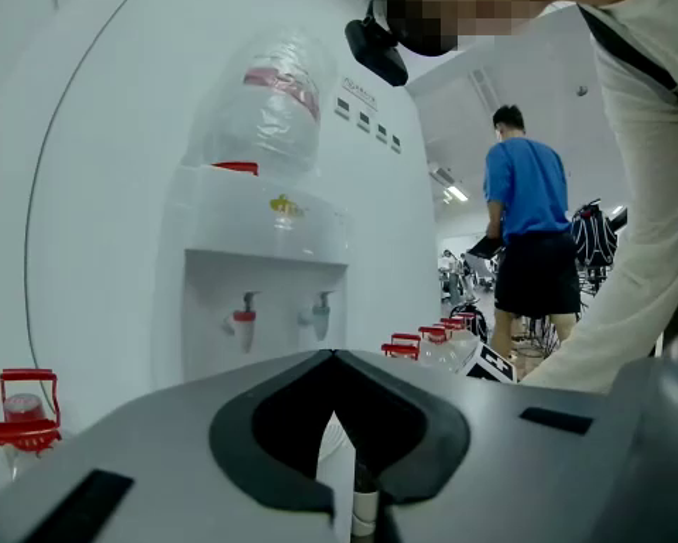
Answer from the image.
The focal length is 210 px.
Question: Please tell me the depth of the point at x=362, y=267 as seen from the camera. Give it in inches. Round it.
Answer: ~31 inches

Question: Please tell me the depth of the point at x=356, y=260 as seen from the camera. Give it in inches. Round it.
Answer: ~31 inches

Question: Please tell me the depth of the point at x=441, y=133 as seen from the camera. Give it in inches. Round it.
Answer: ~126 inches

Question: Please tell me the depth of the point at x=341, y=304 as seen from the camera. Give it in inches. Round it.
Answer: ~14 inches

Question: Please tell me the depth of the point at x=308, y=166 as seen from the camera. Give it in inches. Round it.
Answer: ~15 inches

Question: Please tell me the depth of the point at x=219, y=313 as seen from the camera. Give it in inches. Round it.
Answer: ~10 inches

